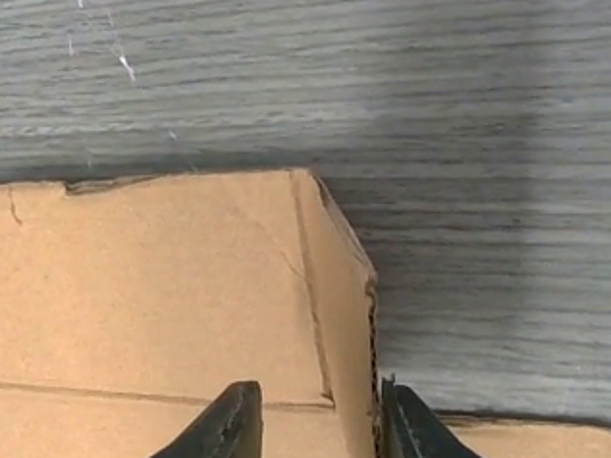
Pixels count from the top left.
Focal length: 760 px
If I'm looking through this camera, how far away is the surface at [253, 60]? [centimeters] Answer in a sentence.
In this image, the depth of the surface at [253, 60] is roughly 16.8 centimeters.

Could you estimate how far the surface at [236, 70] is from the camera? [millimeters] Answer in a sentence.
In camera coordinates, the surface at [236, 70] has a depth of 169 millimeters.

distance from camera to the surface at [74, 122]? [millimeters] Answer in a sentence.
In this image, the depth of the surface at [74, 122] is roughly 186 millimeters.

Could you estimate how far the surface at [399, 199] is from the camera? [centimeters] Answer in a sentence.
The surface at [399, 199] is at a depth of 16.4 centimeters.

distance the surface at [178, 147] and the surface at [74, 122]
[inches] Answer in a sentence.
The distance of the surface at [178, 147] from the surface at [74, 122] is about 1.1 inches.

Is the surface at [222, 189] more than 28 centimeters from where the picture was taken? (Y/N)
N

